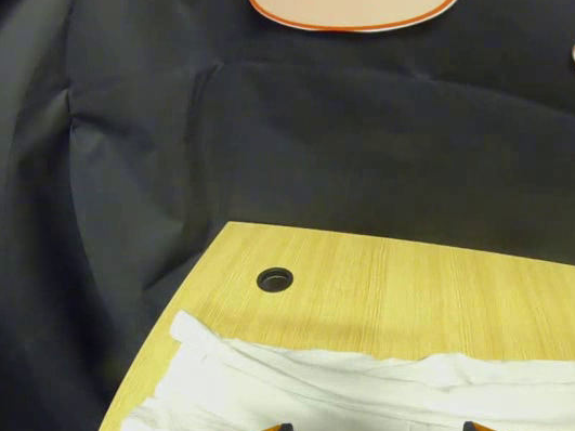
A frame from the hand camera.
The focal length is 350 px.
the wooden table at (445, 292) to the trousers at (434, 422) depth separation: 185 mm
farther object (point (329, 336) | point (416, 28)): point (329, 336)
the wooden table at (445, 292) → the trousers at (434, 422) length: 234 mm
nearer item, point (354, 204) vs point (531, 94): point (531, 94)
